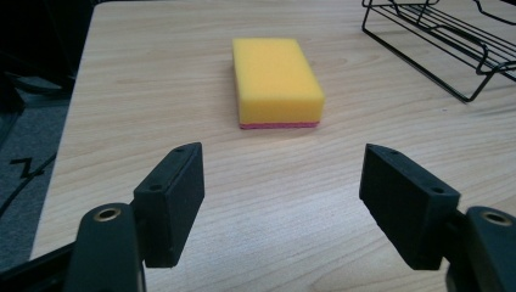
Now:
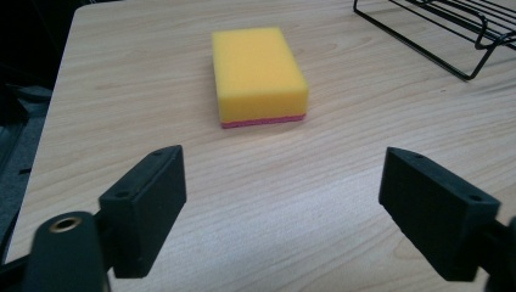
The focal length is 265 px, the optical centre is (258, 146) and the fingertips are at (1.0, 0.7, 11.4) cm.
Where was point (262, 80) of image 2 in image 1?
[282, 87]
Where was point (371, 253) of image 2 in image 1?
[380, 252]
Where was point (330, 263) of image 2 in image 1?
[343, 258]
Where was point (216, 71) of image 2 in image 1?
[237, 74]
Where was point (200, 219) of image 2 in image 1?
[221, 211]
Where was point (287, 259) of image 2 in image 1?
[304, 252]
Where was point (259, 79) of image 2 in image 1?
[279, 85]
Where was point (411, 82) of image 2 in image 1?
[416, 99]
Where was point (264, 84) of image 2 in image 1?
[284, 90]
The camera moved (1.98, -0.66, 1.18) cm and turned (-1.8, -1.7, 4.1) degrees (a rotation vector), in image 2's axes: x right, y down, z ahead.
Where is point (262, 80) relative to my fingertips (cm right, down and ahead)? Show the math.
Match in image 1: (282, 87)
Lens distortion: small
With the camera's turn undone = (282, 87) rotated by (1.8, 1.7, -4.1) degrees = (286, 76)
Shift in x = 286 - 262 = 24 px
Pixels from centre = 286 - 258 = 28 px
Depth = (focal length * move right - pixels from centre * move ahead) / shift = (265 * 1.98 - 28 * 1.18) / 24 = (524.7 - 33.04) / 24 = 491.66 / 24 = 20.5 cm
Right of the camera = (x - centre x) * depth / focal length = (262 - 258) * 20.5 / 265 = 0.3 cm
Down from the camera = (y - centre y) * depth / focal length = (80 - 146) * 20.5 / 265 = -5.1 cm
Offset = (right, down, depth) - fingertips = (0.3, -5.1, 20.5) - (1.0, 0.7, 11.4) = (-0.7, -5.8, 9.1) cm
Between the fingers? no
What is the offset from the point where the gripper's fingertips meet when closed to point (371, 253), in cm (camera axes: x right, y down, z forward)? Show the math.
Match in image 1: (380, 252)
Lens distortion: small
With the camera's turn undone = (380, 252) rotated by (1.8, 1.7, -4.1) degrees = (395, 235)
Shift in x = 395 - 371 = 24 px
Pixels from centre = 395 - 258 = 137 px
Depth = (focal length * move right - pixels from centre * move ahead) / shift = (265 * 1.98 - 137 * 1.18) / 24 = (524.7 - 161.66) / 24 = 363.04 / 24 = 15.1 cm
Right of the camera = (x - centre x) * depth / focal length = (371 - 258) * 15.1 / 265 = 6.4 cm
Down from the camera = (y - centre y) * depth / focal length = (253 - 146) * 15.1 / 265 = 6.1 cm
Offset = (right, down, depth) - fingertips = (6.4, 6.1, 15.1) - (1.0, 0.7, 11.4) = (5.4, 5.4, 3.7) cm
Between the fingers? no
